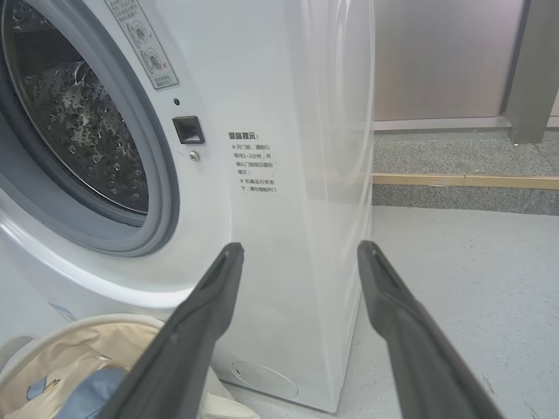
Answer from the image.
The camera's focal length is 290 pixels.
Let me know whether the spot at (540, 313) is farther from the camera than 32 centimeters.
yes
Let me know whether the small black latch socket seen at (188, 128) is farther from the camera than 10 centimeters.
yes
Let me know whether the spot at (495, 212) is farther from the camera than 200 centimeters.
no
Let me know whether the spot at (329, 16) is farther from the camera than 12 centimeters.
yes
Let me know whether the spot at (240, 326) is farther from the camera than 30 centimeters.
yes
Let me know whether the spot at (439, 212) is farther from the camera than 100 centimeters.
no
